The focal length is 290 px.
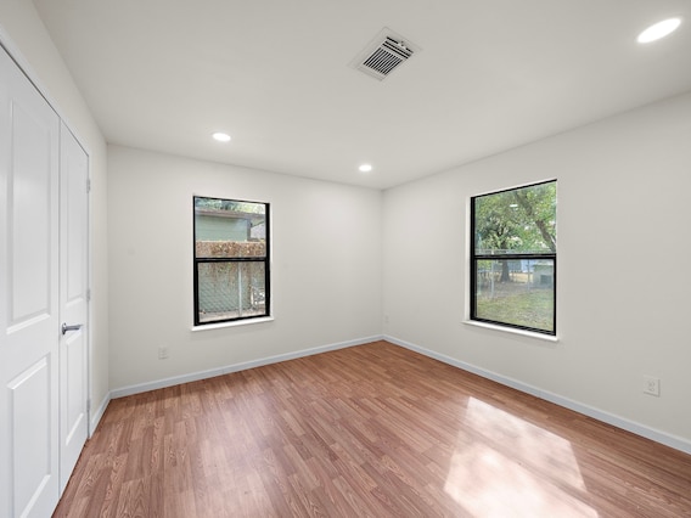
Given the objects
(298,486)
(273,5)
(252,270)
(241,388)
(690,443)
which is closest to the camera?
(273,5)

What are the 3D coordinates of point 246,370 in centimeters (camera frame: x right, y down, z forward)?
(-120, 135, 351)

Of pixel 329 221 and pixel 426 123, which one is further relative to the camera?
pixel 329 221

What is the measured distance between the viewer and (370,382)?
317 cm

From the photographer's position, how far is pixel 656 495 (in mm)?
1692

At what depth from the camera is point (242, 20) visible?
1439 mm

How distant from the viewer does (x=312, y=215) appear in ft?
13.4

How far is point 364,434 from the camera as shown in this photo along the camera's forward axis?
225 centimetres

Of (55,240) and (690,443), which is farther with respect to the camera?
(690,443)

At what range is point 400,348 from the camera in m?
4.39

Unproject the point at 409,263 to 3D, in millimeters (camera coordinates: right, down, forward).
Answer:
(946, 61, 4337)

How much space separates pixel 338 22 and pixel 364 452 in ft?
8.57

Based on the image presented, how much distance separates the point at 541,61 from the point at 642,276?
5.91 ft

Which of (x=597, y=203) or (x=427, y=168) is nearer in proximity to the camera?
(x=597, y=203)

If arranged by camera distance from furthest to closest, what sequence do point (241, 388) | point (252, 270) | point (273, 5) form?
point (252, 270) → point (241, 388) → point (273, 5)

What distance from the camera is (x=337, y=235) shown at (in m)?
4.34

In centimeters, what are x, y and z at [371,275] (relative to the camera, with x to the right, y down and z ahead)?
(42, 26, 472)

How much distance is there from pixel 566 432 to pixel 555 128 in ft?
8.33

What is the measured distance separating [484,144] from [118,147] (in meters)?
3.67

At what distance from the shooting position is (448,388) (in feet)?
9.98

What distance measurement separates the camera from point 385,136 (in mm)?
2782

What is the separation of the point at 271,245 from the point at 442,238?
7.30 ft

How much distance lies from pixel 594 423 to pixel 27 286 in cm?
383
